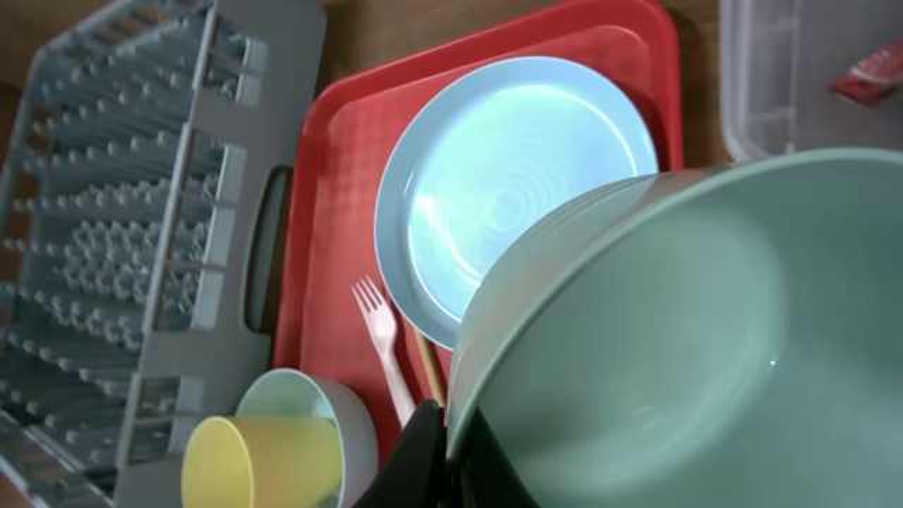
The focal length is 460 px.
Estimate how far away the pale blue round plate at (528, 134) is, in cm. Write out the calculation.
Actual span ≈ 18.4 cm
Edge pixels: (382, 275), (608, 80)
Span in pixels = √((608 - 382)² + (275 - 80)²) = 298 px
Depth = focal length · actual span / span in pixels = 460 · 18.4 / 298 = 28.4 cm
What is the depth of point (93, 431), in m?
0.400
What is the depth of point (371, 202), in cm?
35.9
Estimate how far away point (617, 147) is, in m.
0.251
